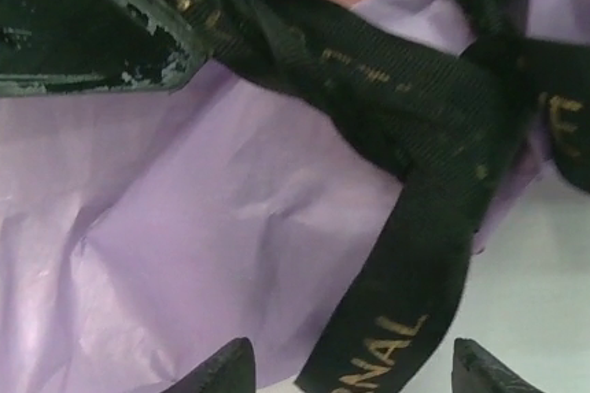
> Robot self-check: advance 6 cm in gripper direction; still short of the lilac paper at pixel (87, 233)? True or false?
False.
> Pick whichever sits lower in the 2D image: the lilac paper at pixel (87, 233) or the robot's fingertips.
The robot's fingertips.
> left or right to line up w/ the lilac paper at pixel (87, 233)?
Left.
